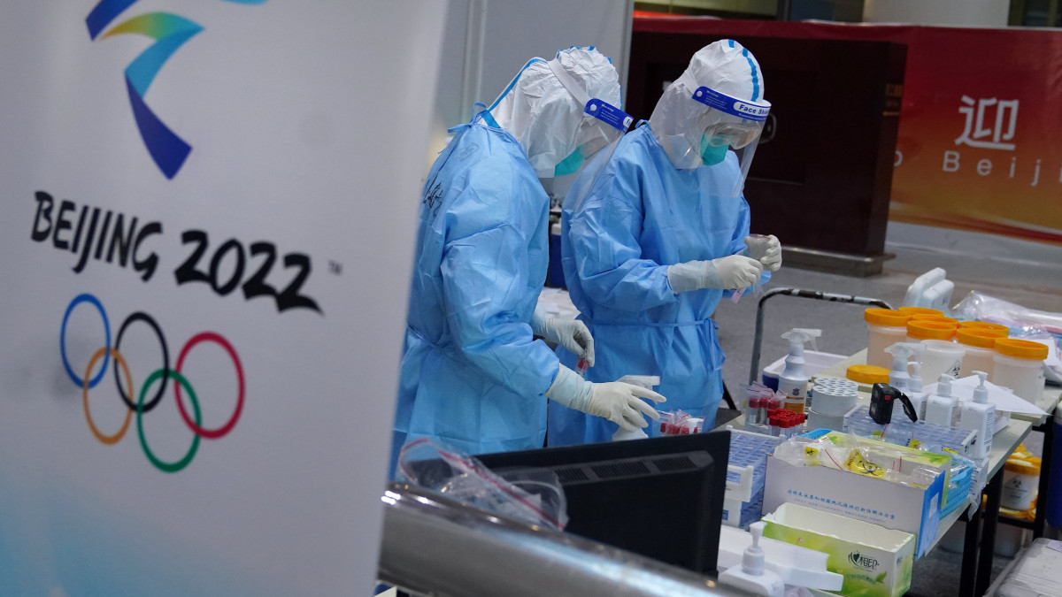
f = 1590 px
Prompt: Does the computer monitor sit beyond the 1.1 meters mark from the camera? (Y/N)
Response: Y

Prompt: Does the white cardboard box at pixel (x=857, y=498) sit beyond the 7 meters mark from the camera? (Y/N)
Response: N

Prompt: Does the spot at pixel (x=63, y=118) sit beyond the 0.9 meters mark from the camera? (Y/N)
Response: Y

